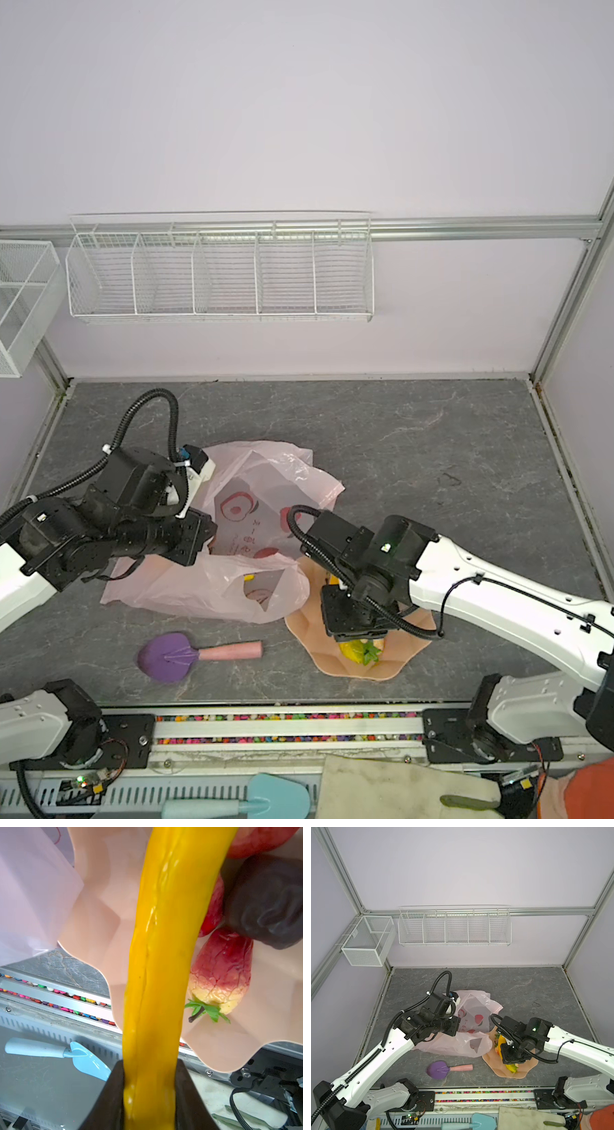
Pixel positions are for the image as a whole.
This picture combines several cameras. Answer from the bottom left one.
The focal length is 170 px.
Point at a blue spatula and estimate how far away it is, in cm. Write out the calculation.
Pixel: (57, 1052)
Opposite edges: (10, 1038), (106, 1065)
Apparent size = sqrt((106 - 10)^2 + (1065 - 1038)^2) = 100 px
Physical size ≈ 18.0 cm
Depth = focal length * physical size / apparent size = 170 * 18.0 / 100 = 30.6 cm
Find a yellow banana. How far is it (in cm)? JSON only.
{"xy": [165, 958], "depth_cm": 7.4}
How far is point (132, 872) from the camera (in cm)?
14.0
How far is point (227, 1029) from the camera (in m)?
0.164
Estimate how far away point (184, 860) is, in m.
0.063
